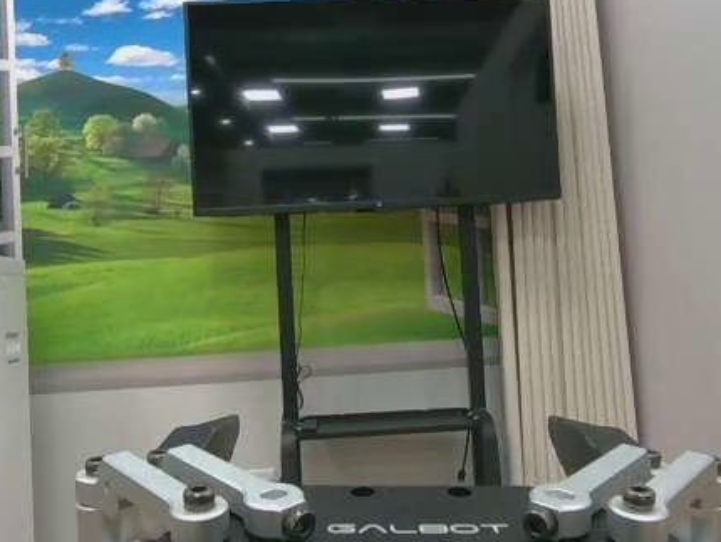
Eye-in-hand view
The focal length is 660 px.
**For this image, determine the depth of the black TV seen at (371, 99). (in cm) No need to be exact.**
Looks like 171 cm.

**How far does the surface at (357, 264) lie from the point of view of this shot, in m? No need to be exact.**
1.95 m.

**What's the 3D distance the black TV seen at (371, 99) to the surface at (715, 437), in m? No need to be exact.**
Somewhere around 1.17 m.

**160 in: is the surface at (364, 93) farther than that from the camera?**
No

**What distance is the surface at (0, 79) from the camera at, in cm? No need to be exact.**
Approximately 191 cm.

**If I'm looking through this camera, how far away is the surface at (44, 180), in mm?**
Somewhere near 1900 mm.

